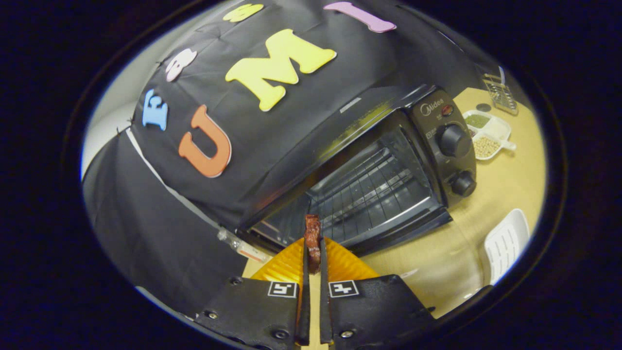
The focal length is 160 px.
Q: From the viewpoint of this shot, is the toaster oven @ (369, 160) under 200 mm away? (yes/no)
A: no
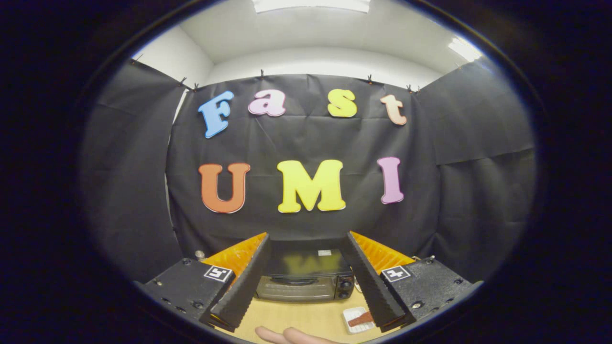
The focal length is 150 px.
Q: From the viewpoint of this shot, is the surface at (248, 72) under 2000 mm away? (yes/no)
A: yes
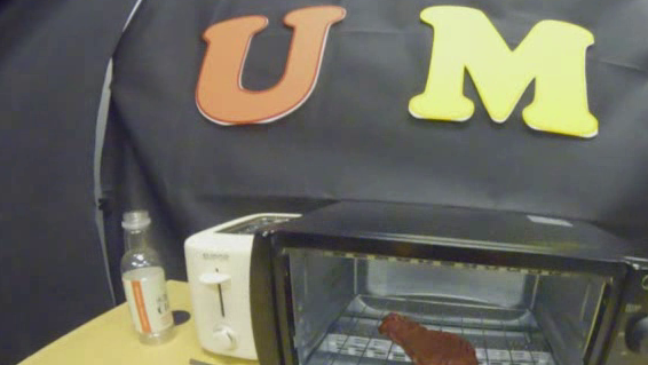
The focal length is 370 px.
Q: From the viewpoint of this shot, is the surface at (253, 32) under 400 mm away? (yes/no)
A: no
